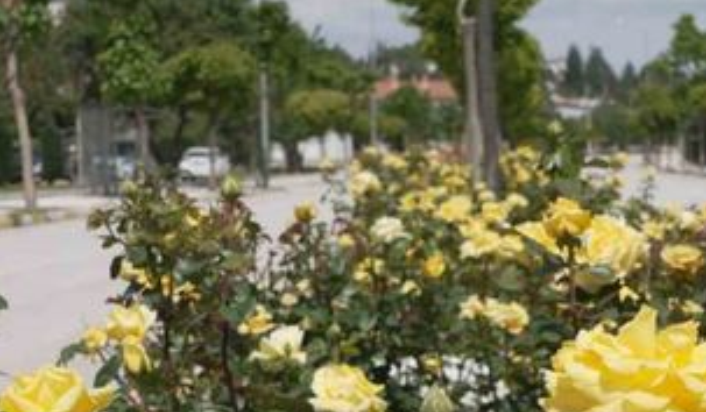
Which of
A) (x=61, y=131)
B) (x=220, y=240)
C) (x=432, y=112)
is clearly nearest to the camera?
(x=220, y=240)

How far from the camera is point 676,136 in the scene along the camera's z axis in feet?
247

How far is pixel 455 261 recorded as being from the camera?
17.1 ft

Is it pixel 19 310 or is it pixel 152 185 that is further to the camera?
pixel 19 310

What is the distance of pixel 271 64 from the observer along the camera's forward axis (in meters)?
46.7

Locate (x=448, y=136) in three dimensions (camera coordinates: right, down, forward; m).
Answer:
(4.28, -3.13, 67.49)

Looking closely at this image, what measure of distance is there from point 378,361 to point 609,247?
5.48 feet

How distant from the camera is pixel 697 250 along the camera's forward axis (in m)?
3.91

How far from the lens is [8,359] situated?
9.03m

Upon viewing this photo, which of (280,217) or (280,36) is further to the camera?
(280,36)

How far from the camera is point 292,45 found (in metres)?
52.5

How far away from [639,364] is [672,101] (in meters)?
67.0

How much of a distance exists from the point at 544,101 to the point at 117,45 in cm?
1016

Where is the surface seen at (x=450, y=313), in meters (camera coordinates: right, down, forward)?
(0.29, 0.32, 4.51)

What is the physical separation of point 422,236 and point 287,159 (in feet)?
231

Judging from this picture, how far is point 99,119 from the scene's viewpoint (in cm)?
4351

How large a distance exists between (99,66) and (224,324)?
35.5 metres

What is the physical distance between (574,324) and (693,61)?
198ft

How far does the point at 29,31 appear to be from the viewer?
27.9 m

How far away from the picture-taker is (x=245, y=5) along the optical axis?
49057 mm

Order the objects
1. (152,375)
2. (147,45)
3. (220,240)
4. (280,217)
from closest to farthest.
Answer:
1. (152,375)
2. (220,240)
3. (280,217)
4. (147,45)

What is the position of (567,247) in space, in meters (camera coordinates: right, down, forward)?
(0.42, 0.08, 2.92)
